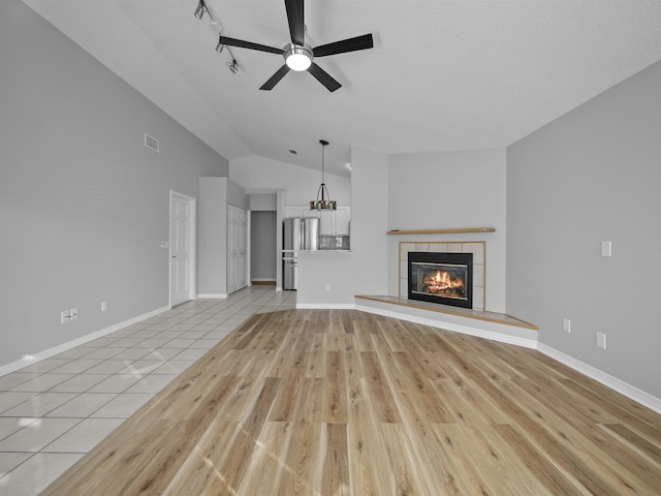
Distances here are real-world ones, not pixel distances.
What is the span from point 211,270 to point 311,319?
2.91 metres

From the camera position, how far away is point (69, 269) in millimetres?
3256

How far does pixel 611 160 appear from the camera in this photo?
2500mm

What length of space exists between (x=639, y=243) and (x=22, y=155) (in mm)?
5185

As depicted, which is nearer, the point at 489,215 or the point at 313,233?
the point at 489,215

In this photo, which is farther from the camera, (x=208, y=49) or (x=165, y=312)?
(x=165, y=312)

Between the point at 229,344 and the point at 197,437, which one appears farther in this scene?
the point at 229,344

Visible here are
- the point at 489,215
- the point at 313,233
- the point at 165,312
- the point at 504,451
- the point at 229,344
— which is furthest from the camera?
the point at 313,233

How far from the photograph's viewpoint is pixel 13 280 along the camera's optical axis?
2.69m

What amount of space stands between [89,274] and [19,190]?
1.14 m

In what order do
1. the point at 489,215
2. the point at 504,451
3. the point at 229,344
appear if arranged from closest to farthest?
the point at 504,451 → the point at 229,344 → the point at 489,215

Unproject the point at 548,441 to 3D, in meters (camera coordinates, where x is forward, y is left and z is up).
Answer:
(1.74, -1.25, -1.11)

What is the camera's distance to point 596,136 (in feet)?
8.69

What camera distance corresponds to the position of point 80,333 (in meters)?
3.39

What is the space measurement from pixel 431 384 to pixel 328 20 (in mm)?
3111

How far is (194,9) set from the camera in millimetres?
2879

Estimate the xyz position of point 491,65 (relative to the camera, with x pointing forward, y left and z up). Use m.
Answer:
(2.62, -1.38, 1.57)

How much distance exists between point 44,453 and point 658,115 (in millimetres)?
4386

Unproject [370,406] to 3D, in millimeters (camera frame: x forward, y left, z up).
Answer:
(2086, -273, -1088)

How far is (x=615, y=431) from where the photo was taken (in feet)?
6.05

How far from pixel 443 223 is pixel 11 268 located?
494cm

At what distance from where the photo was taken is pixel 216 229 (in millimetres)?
6387

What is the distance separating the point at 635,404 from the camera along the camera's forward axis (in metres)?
2.18
